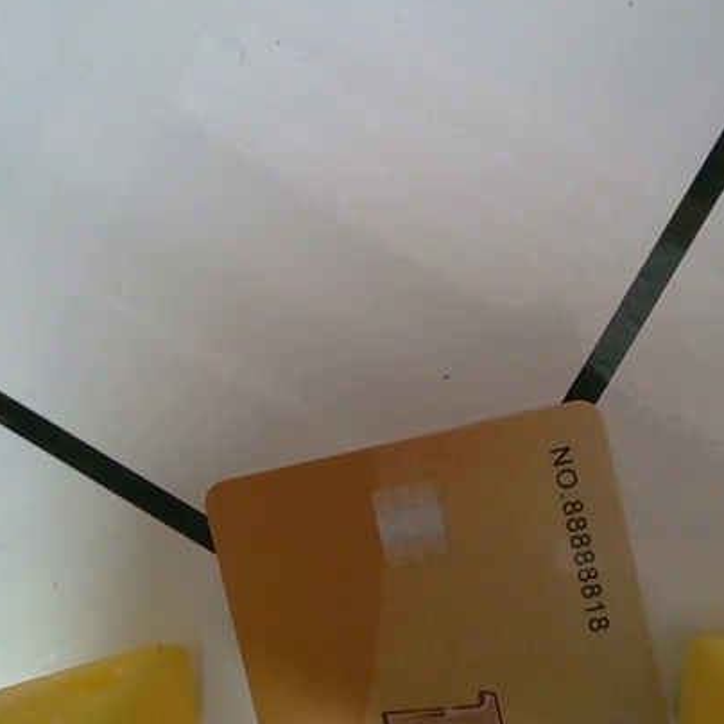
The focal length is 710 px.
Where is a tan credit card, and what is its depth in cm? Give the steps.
Position in the image: (441, 617)
Opposite edges: (255, 705), (643, 618)
Apparent span = √((643 - 255)² + (705 - 618)²) = 398 px
Actual span ≈ 5.3 cm
Distance = focal length · actual span / apparent span = 710 · 5.3 / 398 = 9.5 cm
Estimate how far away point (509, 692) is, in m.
0.094
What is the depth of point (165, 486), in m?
0.095
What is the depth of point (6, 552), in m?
0.097
